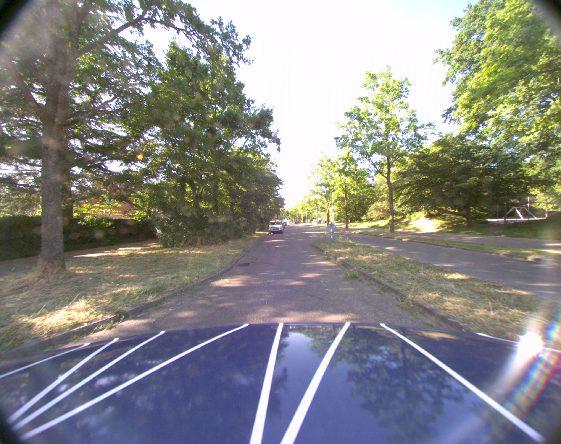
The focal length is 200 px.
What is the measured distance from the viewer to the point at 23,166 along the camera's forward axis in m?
7.74

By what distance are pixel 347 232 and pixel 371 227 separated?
9.57 meters

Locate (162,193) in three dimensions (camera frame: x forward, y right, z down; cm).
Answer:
(843, -512, -129)

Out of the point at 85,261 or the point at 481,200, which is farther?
the point at 481,200

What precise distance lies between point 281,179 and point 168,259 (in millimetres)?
20160

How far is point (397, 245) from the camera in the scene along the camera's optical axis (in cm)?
1237

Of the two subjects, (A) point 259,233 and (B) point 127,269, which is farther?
(A) point 259,233

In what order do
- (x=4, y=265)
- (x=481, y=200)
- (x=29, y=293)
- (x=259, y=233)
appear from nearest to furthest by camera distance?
(x=29, y=293) < (x=4, y=265) < (x=481, y=200) < (x=259, y=233)

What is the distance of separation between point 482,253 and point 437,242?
4.06 meters

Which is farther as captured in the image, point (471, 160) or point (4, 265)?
point (471, 160)

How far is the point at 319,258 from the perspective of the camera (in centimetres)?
857

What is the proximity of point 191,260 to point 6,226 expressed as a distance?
11.2m

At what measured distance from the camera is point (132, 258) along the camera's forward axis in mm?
9207

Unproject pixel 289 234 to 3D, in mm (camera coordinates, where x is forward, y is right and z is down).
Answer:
(24407, 1033, 1234)

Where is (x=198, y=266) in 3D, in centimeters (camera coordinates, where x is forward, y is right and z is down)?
(731, -310, 155)

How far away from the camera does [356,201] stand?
46775 millimetres

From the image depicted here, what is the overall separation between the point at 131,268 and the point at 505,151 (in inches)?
843

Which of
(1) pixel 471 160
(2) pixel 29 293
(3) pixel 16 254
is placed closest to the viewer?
(2) pixel 29 293

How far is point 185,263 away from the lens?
25.7 ft

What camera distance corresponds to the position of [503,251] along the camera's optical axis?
8.68 m

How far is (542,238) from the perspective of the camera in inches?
451

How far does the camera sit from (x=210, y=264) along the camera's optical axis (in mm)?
7599

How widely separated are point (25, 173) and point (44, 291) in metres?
12.2
